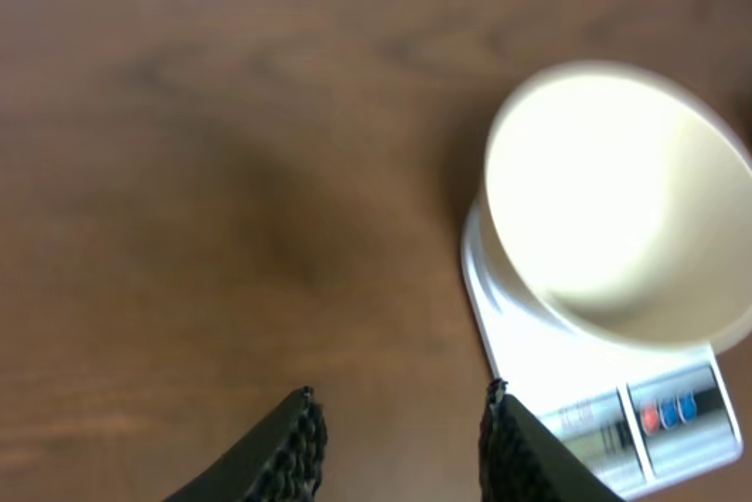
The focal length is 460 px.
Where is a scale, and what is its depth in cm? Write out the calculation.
Location: (633, 406)
Opposite edges: (473, 306), (731, 460)
Apparent size = √((731 - 473)² + (460 - 306)²) = 300 px
Actual size ≈ 19.5 cm
Distance from the camera = focal length × actual size / apparent size = 460 × 19.5 / 300 = 29.9 cm
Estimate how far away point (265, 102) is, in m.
0.350
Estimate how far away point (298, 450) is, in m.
0.080
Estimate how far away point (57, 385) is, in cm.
26.1
